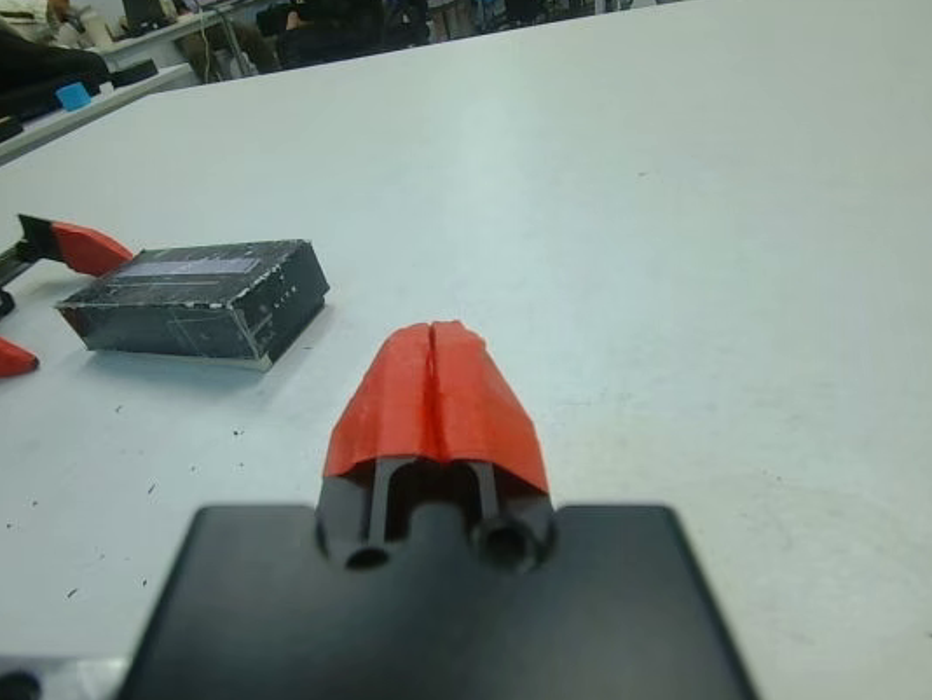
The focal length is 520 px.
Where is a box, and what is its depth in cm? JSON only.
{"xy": [234, 302], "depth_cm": 18.5}
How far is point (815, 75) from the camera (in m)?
0.292
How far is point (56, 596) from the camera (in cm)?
14.8
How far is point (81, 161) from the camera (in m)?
0.548
